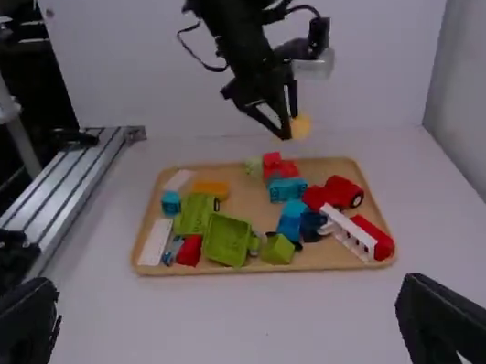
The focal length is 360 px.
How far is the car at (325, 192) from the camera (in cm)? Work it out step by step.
True size ≈ 9.6 cm
Endpoints: (304, 193), (363, 191)
Apparent size = √((363 − 304)² + (193 − 191)²) = 59 px
Depth = focal length × true size ÷ apparent size = 360 × 9.6 ÷ 59 = 58.6 cm
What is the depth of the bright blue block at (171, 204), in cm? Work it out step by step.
True size ≈ 4.2 cm
Endpoints: (171, 191), (171, 216)
Apparent size = 216 − 191 = 25 px
Depth = focal length × true size ÷ apparent size = 360 × 4.2 ÷ 25 = 60.5 cm
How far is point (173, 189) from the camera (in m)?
0.67
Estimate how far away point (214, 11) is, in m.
0.41
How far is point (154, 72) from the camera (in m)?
0.78
